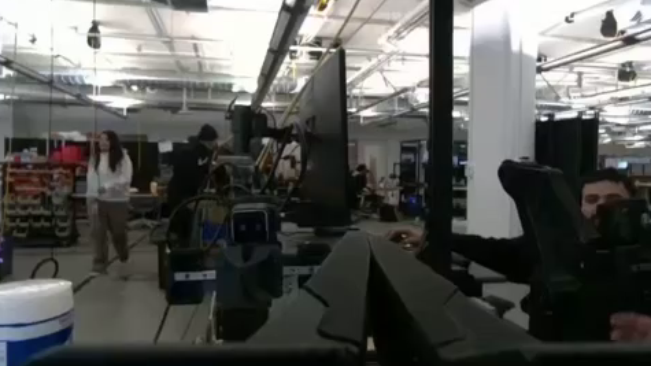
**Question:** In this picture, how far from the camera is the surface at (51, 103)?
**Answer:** around 14.3 feet

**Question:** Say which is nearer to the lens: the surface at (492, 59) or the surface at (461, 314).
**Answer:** the surface at (461, 314)

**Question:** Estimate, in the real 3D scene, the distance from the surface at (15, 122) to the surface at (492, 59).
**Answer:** around 14.6 feet

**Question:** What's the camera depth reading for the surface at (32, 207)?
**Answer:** around 13.5 feet

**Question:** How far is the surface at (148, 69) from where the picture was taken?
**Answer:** around 15.1 feet

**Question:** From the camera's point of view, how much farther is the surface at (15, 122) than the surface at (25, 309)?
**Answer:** around 12.3 feet

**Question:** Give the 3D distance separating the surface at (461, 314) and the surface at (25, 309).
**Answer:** around 2.0 feet

